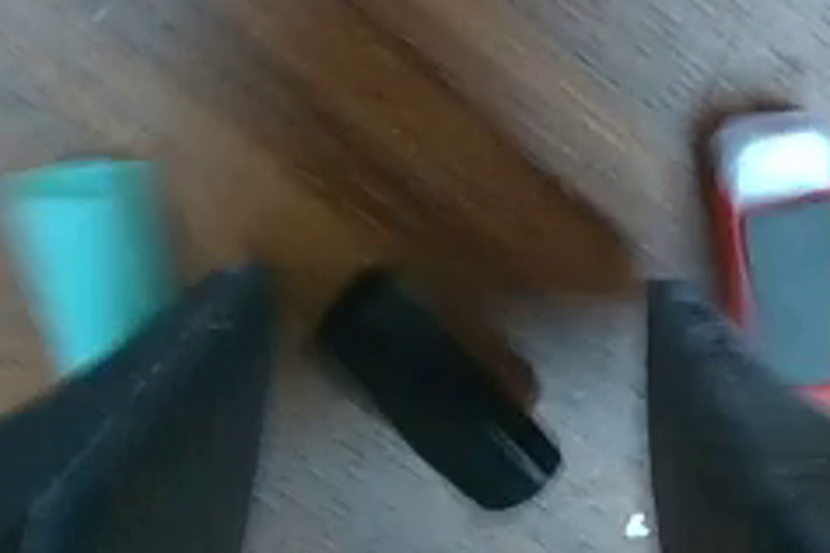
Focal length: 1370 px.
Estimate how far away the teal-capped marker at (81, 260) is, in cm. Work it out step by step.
Physical span ≈ 1.7 cm
Endpoints: (21, 281), (166, 231)
Span in the image = √((166 - 21)² + (281 - 231)²) = 153 px
Distance = focal length · physical span / span in the image = 1370 · 1.7 / 153 = 15.2 cm
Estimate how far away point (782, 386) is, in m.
0.109
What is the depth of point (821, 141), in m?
0.153
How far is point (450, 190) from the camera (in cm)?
15.3
